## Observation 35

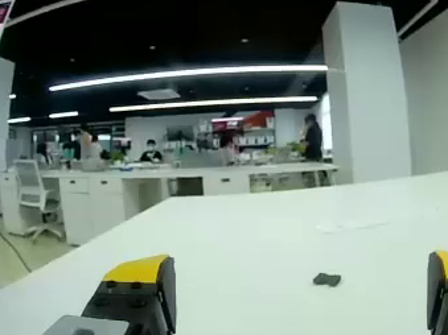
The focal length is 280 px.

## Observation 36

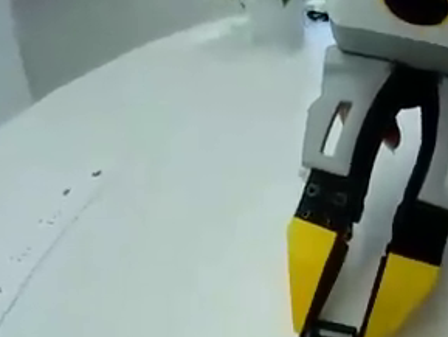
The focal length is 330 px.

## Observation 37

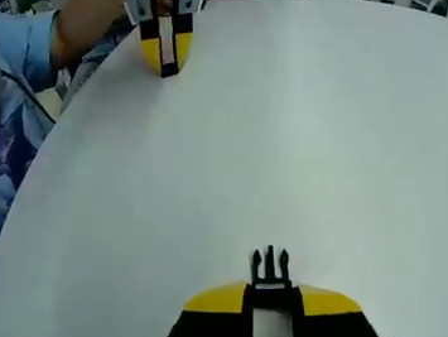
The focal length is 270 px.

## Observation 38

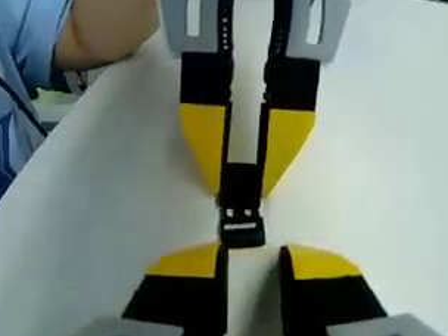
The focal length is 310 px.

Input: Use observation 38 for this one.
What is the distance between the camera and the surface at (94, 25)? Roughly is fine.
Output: 0.2 meters, roughly.
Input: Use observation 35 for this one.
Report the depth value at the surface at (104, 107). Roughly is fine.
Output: Approximately 4.9 meters.
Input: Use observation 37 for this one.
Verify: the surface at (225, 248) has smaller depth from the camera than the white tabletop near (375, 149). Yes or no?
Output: yes
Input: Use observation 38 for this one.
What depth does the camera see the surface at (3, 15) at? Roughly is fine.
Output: Its depth is about 0.2 meters.
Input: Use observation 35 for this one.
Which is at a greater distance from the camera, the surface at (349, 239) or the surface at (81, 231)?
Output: The surface at (81, 231) is further away.
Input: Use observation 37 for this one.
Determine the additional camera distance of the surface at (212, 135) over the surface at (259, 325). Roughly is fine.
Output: Roughly 0.1 meters.
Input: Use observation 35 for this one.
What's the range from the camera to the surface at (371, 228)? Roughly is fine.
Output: That's 0.4 meters.
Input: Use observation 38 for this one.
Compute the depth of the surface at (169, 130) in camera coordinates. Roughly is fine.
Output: 0.2 meters or so.
